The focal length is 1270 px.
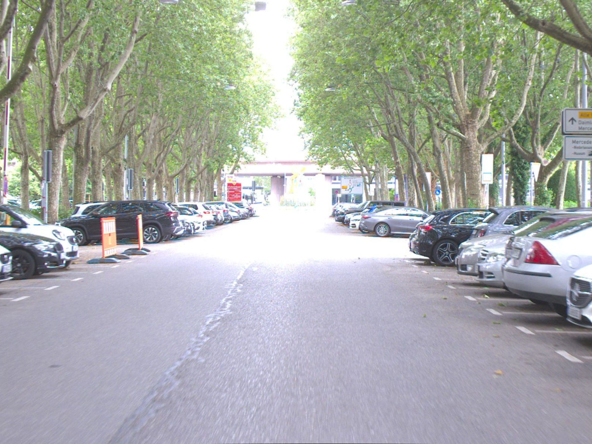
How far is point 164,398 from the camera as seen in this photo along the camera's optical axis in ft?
31.5

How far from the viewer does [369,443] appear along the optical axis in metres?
7.85

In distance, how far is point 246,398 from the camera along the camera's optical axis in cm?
954

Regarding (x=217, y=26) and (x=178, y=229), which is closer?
(x=178, y=229)

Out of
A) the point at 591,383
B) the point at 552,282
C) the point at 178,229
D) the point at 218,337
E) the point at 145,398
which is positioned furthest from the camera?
the point at 178,229

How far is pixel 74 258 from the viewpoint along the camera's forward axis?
26.0m

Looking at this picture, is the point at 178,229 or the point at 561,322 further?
the point at 178,229

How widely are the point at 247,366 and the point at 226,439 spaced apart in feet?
11.9

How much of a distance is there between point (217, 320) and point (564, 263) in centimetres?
436

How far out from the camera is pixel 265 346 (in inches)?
516

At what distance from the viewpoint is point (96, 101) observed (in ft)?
194

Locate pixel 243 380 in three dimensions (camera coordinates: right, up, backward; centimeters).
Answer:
(-43, -130, -1048)

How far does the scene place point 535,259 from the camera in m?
15.8

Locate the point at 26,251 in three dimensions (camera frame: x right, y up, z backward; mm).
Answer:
(-5405, -577, -25488)

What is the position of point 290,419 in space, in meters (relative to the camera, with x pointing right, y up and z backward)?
(-0.04, -1.34, -8.66)

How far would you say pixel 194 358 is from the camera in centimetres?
1208

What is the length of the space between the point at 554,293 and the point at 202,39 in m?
41.9

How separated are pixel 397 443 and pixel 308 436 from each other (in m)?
0.57

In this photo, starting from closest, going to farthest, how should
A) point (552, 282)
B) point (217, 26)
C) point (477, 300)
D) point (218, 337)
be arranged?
point (218, 337), point (552, 282), point (477, 300), point (217, 26)

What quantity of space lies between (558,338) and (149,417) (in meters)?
7.04

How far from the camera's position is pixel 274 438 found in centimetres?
788

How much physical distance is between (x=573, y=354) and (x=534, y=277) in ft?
9.70

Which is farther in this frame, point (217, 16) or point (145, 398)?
point (217, 16)
